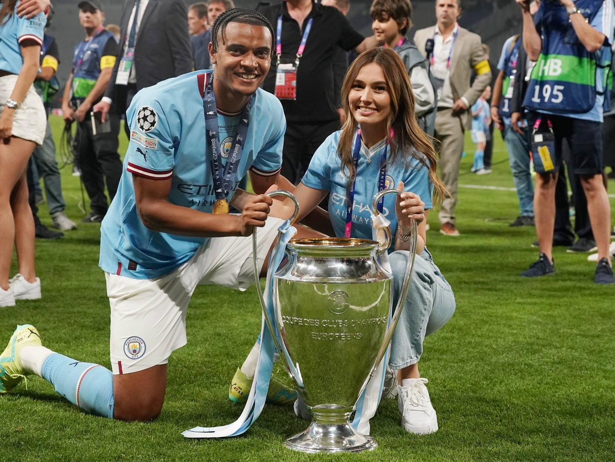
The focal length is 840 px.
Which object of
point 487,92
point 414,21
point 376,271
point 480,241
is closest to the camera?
point 376,271

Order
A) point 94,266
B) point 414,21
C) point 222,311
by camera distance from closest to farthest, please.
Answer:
1. point 222,311
2. point 94,266
3. point 414,21

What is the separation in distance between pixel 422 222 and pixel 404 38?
10.3 ft

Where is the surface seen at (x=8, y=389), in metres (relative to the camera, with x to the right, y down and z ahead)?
(-0.97, 0.51, 2.72)

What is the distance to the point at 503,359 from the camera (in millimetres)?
3210

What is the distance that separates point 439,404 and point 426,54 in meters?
4.75

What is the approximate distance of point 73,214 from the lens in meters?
8.41

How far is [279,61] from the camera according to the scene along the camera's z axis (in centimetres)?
484

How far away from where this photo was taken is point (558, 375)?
2985 millimetres

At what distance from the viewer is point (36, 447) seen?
7.30 ft

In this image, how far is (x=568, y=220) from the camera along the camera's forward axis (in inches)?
252

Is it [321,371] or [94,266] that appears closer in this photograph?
[321,371]

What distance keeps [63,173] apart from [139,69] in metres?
8.99

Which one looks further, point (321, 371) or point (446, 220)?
point (446, 220)

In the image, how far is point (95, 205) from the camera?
7.70 m

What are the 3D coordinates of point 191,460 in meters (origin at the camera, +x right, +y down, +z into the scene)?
(-0.29, 0.58, 2.12)

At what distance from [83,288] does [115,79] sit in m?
1.38

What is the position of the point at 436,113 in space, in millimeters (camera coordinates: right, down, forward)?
(1056, -958, 6873)

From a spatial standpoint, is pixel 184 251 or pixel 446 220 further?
pixel 446 220

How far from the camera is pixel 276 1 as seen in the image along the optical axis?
26738mm

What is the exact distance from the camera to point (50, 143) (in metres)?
7.45

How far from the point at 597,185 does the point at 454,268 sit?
1072 millimetres

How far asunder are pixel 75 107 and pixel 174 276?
5.68 metres
